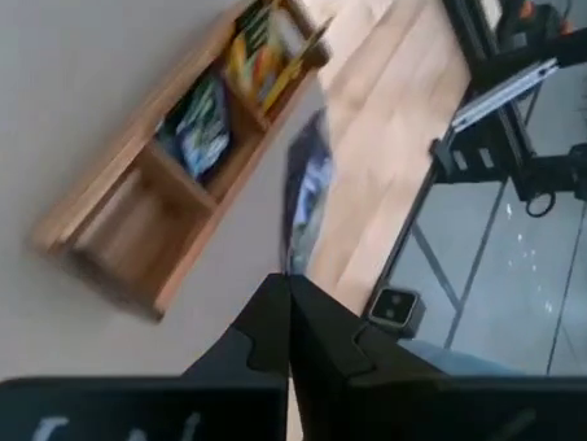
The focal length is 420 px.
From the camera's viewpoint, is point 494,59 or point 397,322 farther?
point 494,59

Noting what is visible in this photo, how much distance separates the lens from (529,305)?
324.9cm

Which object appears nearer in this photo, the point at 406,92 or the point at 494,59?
the point at 406,92

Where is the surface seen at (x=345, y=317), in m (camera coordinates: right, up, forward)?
(0.009, -0.018, 0.080)

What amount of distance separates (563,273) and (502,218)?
1379 millimetres

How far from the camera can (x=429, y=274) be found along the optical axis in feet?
7.365

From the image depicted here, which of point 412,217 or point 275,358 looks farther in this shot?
point 412,217

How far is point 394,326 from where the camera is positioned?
0.438m

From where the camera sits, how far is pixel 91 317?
0.840ft

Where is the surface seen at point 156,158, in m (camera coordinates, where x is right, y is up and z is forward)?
(-0.082, 0.037, 0.243)

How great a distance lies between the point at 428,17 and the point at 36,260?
0.570m

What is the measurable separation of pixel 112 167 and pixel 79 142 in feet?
0.182

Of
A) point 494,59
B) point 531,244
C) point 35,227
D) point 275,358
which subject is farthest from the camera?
point 531,244

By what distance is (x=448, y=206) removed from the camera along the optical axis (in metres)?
2.390

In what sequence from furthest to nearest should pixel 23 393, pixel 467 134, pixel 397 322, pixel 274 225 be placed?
1. pixel 467 134
2. pixel 397 322
3. pixel 274 225
4. pixel 23 393

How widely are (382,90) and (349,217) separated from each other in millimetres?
164

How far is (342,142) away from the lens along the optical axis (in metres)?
0.448

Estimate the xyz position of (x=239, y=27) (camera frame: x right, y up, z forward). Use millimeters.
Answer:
(-37, 129, 278)

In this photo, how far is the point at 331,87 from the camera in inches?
17.19

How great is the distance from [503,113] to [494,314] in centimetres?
242.2

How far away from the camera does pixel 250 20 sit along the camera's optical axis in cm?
28.4

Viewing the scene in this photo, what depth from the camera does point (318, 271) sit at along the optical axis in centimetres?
41.6

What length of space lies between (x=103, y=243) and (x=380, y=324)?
11.90 inches
